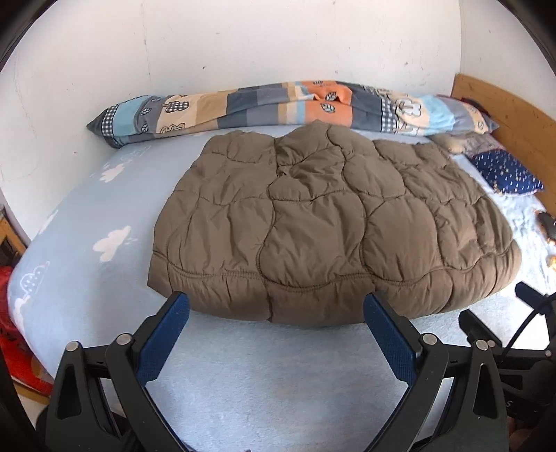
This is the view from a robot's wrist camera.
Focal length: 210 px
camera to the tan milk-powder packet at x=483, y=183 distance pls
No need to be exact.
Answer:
tan milk-powder packet not visible
From where the camera stands, is the surface at x=324, y=329 or the rolled patchwork blanket at x=278, y=104 closer?
Answer:
the surface at x=324, y=329
Find the bed and give the pixel.
Answer:
x=104, y=195
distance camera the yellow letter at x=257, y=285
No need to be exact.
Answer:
not found
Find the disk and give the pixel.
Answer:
not in the image
how far the surface at x=334, y=108 from the surface at x=449, y=148
No need to be exact.
Answer:
0.49 meters
camera distance: the surface at x=293, y=76 less than the surface at x=418, y=138? Answer yes or no.
Answer:
no
